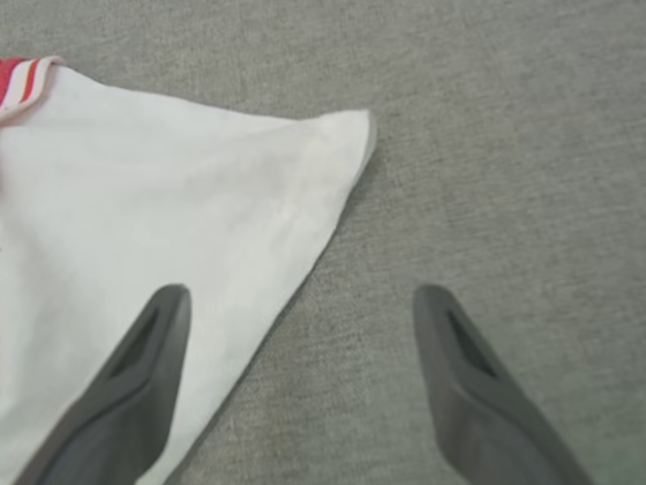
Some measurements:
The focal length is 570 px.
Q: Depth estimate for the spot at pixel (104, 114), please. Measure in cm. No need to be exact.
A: 19
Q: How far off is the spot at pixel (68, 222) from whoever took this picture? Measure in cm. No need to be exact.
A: 17
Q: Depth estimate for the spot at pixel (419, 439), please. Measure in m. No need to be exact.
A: 0.13
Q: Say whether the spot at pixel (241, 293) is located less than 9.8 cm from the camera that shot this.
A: Nope
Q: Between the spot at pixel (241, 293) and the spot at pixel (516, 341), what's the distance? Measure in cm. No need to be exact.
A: 7
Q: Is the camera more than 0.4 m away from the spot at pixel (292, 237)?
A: Nope
